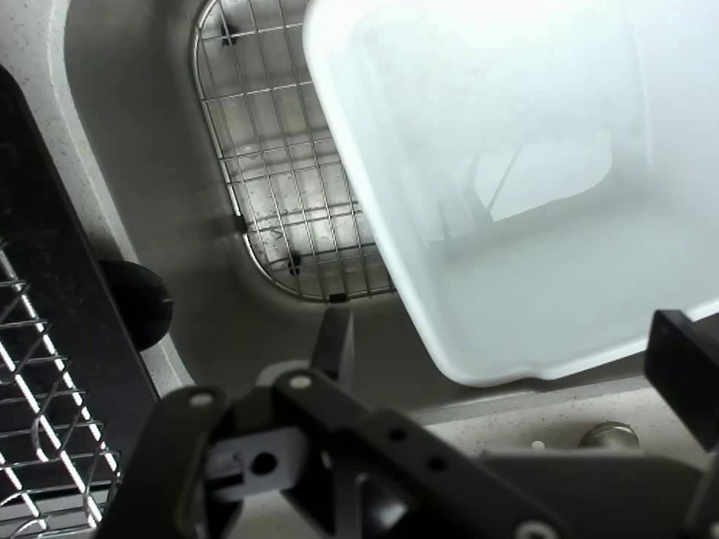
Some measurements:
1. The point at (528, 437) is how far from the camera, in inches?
19.1 in
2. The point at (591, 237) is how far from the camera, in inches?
23.6 in
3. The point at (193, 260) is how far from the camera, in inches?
20.3 in
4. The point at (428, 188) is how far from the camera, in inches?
23.6 in
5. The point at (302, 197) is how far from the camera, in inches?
24.7 in
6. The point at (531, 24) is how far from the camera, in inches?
20.6 in
